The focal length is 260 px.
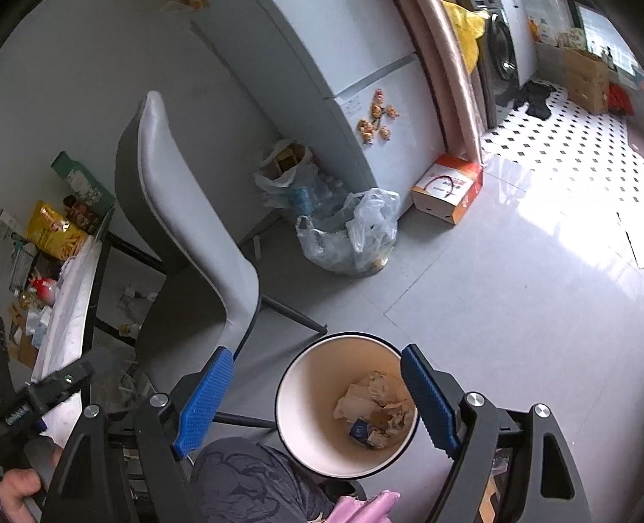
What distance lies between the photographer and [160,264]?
3.307ft

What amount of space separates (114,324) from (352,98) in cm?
152.7

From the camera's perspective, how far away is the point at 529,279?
0.64 meters

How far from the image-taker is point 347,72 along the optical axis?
0.58 m

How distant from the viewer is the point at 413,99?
0.75m

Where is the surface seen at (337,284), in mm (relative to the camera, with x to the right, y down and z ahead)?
(57, 86, 974)

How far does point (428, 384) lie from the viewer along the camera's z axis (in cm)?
8.7

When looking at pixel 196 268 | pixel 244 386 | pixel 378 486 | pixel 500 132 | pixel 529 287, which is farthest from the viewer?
pixel 500 132

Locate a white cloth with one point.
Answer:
(65,300)

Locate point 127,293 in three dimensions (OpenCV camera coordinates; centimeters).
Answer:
(-99.9, 14.6, 106.1)

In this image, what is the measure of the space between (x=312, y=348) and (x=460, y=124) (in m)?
0.96

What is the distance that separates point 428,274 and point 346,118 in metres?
0.56

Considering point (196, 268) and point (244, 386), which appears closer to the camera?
point (196, 268)

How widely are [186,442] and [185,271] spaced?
74.3 centimetres

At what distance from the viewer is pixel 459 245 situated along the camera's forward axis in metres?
0.83

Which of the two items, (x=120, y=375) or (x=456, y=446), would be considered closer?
(x=456, y=446)

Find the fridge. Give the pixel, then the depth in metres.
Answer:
(316,72), 0.556 metres

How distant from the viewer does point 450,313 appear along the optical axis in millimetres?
725

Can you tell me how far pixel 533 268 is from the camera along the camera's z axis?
0.65 metres
